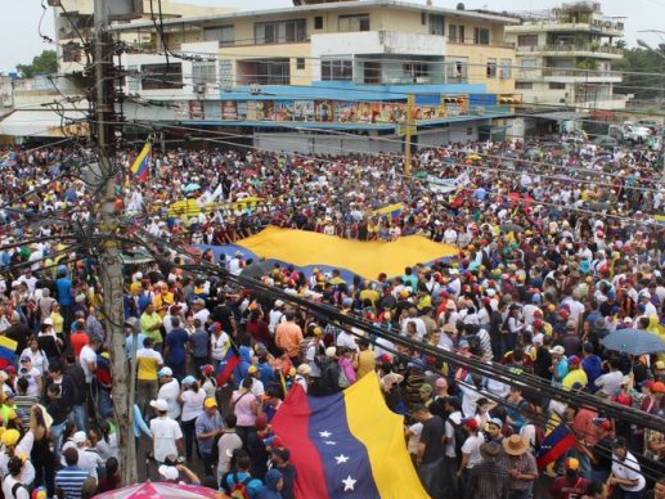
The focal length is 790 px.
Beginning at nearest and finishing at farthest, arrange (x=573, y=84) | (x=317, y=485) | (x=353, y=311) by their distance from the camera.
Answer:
(x=317, y=485), (x=353, y=311), (x=573, y=84)

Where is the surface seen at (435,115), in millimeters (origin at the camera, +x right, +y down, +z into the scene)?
(4618, -6030, 35391)

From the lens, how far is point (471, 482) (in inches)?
291

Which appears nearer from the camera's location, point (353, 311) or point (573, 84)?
point (353, 311)

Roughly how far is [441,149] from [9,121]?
70.3 ft

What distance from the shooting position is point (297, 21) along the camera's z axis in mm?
40889

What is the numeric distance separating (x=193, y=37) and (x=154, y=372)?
3921cm

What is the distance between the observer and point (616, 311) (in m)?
11.8

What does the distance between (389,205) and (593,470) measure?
13085mm

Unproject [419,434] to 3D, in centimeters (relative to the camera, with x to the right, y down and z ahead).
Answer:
(90, 190, 809)

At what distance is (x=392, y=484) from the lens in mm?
7200

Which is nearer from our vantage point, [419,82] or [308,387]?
[308,387]

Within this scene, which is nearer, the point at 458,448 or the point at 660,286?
the point at 458,448

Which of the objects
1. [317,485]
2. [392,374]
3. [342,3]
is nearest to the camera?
[317,485]

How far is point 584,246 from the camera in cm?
1596

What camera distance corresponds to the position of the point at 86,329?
11430 mm

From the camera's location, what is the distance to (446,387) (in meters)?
8.78

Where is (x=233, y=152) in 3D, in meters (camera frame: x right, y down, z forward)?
(-4.58, -4.49, 36.48)

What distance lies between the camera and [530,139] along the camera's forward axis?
47.7m

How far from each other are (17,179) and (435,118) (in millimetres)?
17876

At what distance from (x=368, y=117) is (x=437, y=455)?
27366mm

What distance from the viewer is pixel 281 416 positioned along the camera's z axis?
27.1 ft

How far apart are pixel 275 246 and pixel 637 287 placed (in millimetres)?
6469
